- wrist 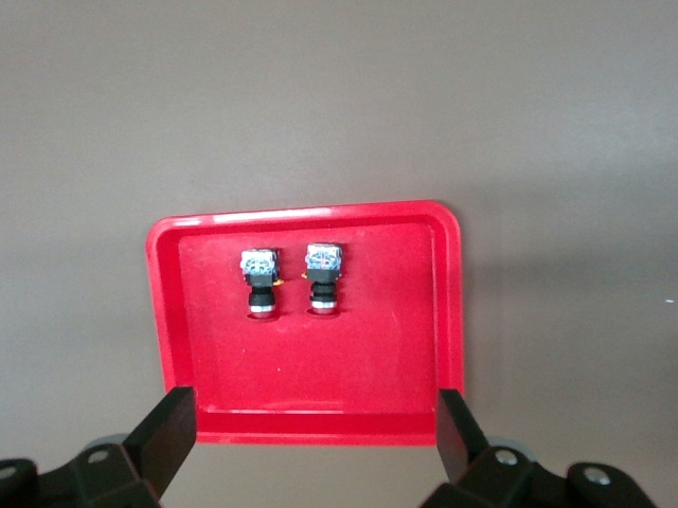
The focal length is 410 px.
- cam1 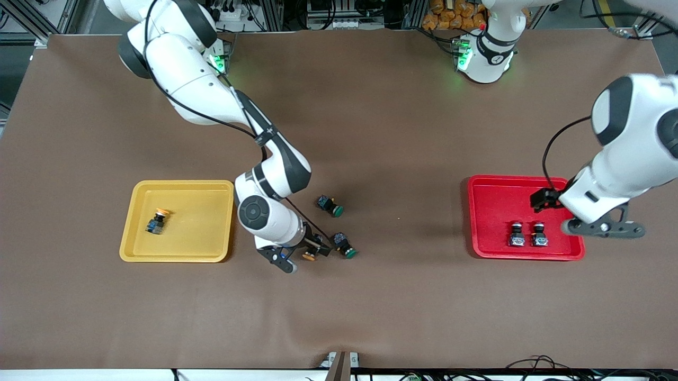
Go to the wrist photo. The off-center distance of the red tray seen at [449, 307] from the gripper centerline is 120 millimetres to the right.
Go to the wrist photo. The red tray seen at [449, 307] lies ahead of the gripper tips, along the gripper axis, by 256 millimetres.
